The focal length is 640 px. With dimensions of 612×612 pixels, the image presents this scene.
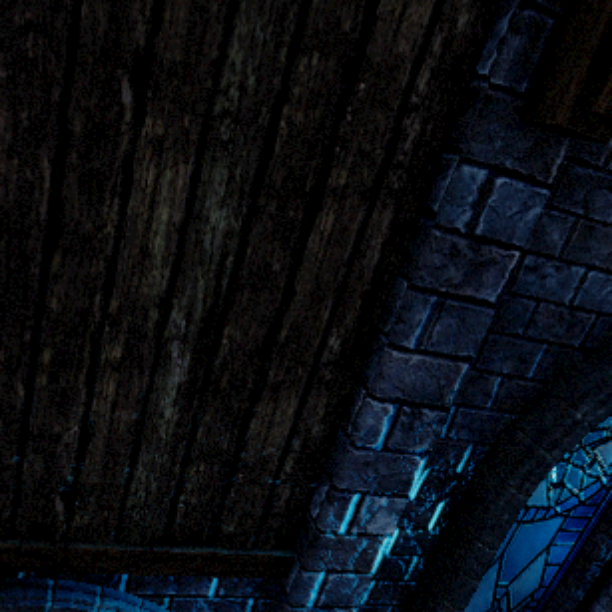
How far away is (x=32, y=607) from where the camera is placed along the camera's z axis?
257 cm

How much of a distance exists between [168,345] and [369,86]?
46.2 inches

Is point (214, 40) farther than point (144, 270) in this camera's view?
No

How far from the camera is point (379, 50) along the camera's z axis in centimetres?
243

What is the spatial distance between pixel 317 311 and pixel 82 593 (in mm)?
1697

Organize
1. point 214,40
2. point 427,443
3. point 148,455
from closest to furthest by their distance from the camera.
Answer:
1. point 214,40
2. point 148,455
3. point 427,443

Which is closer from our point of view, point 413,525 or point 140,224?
point 140,224

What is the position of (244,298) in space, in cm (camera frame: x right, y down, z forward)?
(-25, -2, 255)

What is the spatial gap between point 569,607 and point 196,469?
3.25 m

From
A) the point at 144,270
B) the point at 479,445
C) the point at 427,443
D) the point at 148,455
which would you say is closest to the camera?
the point at 144,270

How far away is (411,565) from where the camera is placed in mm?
3311

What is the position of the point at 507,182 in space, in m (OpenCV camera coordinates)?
(0.74, -0.43, 2.61)

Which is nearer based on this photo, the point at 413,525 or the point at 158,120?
the point at 158,120

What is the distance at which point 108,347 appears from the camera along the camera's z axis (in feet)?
7.93

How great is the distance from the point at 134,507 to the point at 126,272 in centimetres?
107

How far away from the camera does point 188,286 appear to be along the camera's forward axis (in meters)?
2.45

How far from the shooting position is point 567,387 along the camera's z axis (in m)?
3.08

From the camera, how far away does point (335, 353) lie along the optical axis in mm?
2778

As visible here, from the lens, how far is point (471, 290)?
2.73m

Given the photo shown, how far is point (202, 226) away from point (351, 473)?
129cm

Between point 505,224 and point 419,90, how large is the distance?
1.96 feet

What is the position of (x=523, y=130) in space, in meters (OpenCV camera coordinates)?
(0.77, -0.60, 2.56)

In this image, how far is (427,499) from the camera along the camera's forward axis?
3.17 meters
